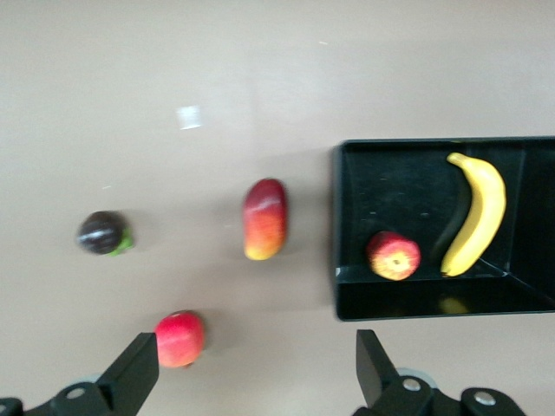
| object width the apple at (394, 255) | 8 centimeters |
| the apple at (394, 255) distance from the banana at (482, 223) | 15 centimeters |
